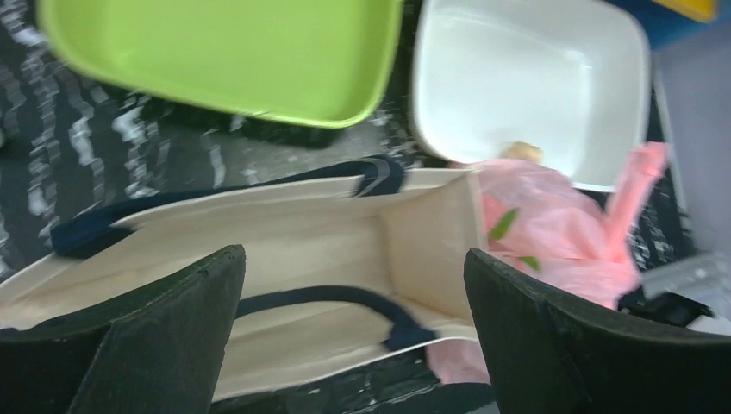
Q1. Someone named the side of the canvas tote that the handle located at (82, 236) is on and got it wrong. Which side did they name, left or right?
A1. right

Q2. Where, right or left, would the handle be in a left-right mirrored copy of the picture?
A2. right

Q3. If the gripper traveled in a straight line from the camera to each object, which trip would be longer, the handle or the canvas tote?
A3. the canvas tote

